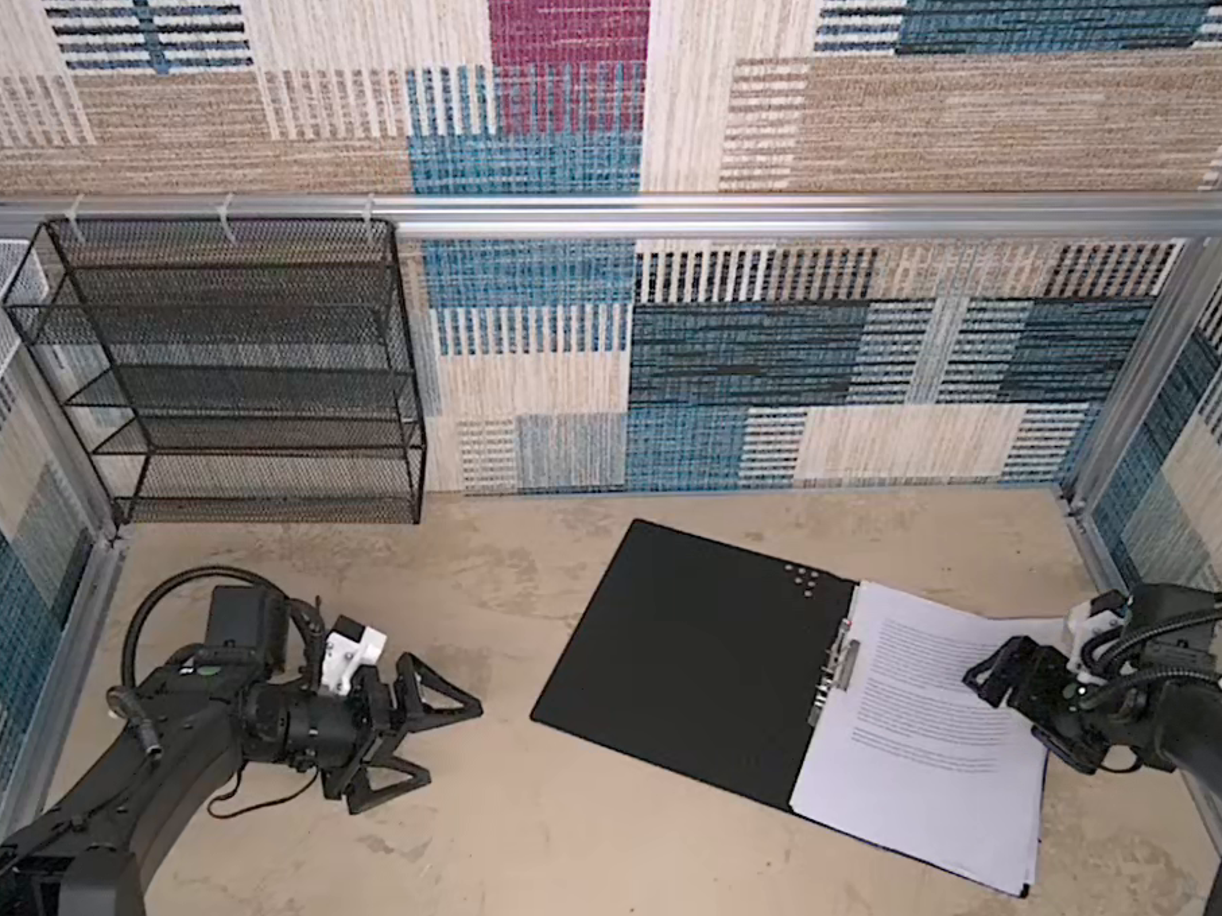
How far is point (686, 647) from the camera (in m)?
1.092
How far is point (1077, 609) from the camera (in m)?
0.936
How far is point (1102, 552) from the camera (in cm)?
123.7
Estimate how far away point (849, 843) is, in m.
0.949
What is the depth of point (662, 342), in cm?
111.3
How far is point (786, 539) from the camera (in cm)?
119.7
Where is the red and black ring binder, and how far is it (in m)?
(734, 623), 1.119 m
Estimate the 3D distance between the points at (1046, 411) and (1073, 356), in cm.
7.8
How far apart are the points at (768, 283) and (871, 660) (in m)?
0.409
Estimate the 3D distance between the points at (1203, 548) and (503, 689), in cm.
74.0
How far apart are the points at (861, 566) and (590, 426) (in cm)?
35.1
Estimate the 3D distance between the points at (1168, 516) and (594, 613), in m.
0.633
